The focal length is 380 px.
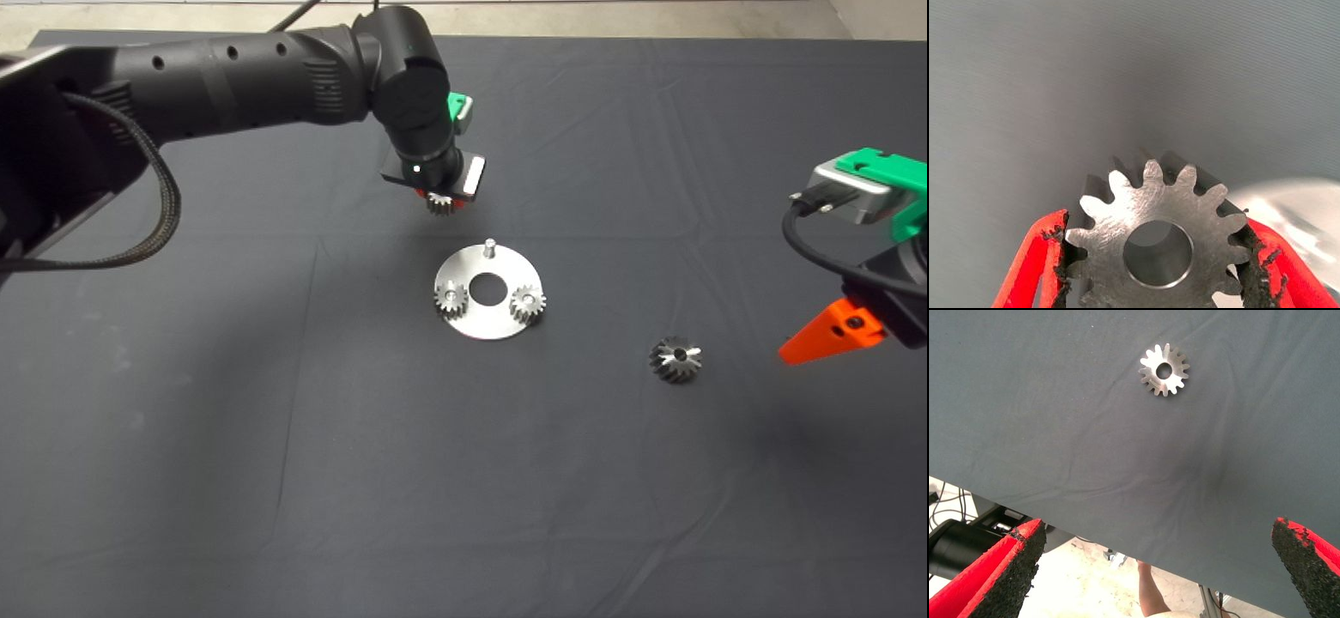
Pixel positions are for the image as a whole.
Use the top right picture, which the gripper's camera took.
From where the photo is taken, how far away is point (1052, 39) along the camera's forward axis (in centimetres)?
15.2

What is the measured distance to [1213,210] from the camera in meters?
0.08

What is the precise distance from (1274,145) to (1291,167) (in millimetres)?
13

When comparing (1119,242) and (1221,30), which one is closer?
(1119,242)

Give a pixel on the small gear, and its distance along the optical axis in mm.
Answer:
(1157,250), 97 mm

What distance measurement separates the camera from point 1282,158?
17.0 centimetres

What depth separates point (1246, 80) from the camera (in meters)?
0.16

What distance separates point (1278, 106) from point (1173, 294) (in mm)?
109

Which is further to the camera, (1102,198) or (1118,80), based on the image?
(1118,80)

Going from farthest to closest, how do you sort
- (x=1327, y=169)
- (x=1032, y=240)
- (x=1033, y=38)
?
(x=1327, y=169)
(x=1033, y=38)
(x=1032, y=240)

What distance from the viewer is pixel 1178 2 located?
0.506ft

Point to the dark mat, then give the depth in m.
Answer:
(991,43), 0.149 m

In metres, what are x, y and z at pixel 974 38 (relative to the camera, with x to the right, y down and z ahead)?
(-0.065, -0.047, 0.148)

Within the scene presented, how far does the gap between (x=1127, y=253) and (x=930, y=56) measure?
11.8cm

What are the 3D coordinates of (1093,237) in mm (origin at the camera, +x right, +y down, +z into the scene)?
(-9, 18, 82)

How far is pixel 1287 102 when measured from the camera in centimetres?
16.6

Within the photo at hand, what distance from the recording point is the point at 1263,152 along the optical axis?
0.17 meters

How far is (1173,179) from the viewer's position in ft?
0.27
